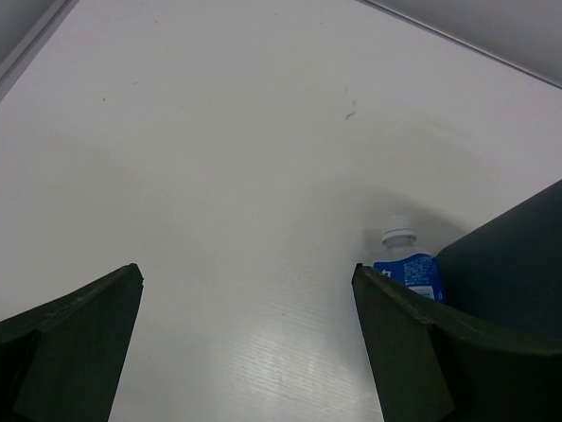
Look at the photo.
distance from fingertips to the blue label at (417, 272): 23.1cm
